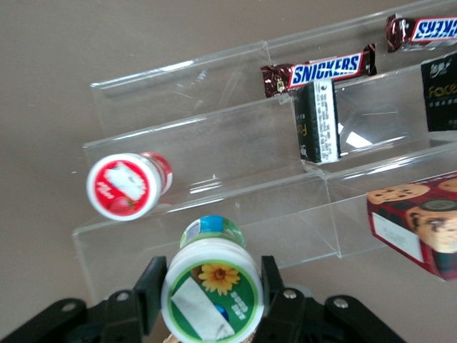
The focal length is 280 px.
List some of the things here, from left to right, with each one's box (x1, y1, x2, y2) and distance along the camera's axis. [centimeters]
1. clear acrylic shelf: [74, 0, 457, 302], 38.7 cm
2. red white container: [86, 152, 173, 221], 21.7 cm
3. snickers bar: [261, 44, 376, 97], 34.0 cm
4. small black box: [294, 79, 341, 163], 24.5 cm
5. red cookie box: [367, 172, 457, 280], 17.8 cm
6. snickers bar: [386, 14, 457, 52], 33.3 cm
7. small black box: [421, 52, 457, 131], 26.8 cm

